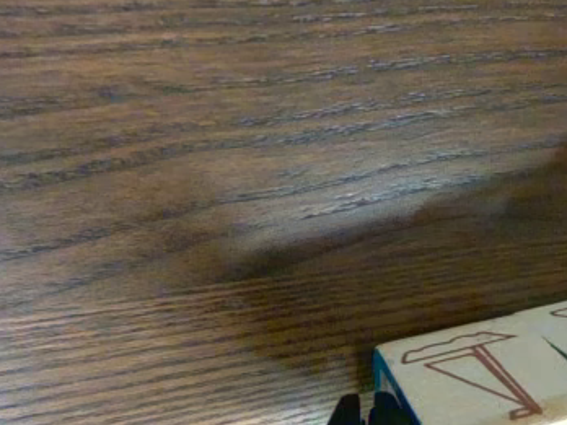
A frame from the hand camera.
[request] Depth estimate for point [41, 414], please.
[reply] Its depth is about 0.088 meters.
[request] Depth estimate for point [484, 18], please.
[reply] Its depth is about 0.086 meters.
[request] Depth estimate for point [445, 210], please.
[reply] Its depth is about 0.095 meters.
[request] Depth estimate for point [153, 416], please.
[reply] Its depth is about 0.093 meters.
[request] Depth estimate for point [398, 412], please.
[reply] Its depth is about 0.080 meters.
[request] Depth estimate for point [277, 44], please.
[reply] Its depth is about 0.080 meters.
